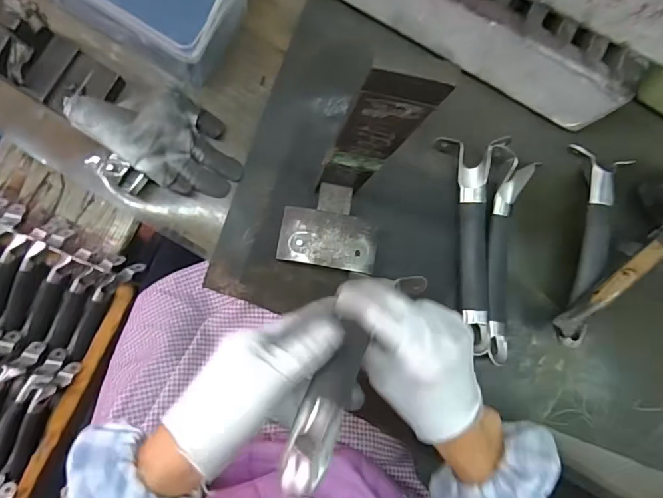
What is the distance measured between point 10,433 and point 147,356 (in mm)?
298

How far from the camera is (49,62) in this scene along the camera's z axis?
43.5 centimetres

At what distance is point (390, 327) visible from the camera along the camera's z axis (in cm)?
31.9

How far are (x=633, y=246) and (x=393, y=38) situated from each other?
350 mm

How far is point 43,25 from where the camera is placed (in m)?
0.41

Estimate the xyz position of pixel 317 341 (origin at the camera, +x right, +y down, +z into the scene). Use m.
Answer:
(-0.009, 0.058, 0.292)

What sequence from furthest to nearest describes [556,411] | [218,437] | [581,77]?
[556,411] > [581,77] > [218,437]

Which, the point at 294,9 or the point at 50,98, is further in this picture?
the point at 294,9

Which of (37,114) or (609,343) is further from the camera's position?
(609,343)

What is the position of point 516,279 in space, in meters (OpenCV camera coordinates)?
(0.199, 0.033, 0.496)

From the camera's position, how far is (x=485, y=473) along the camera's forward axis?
34.2 cm

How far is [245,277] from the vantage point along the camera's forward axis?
0.47 meters

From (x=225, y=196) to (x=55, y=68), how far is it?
197mm

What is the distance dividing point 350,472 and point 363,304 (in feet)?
0.64

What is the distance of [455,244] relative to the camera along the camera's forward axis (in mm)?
481

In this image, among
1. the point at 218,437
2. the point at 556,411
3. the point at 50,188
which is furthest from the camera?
the point at 50,188

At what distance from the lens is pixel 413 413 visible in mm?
338

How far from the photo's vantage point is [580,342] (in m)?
0.49

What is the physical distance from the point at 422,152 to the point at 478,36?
122 millimetres

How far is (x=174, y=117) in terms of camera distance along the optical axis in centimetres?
42.5

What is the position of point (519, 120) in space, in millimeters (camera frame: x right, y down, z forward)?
(208, -142, 509)

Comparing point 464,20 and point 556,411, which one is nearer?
point 464,20

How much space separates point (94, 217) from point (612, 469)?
0.86 m
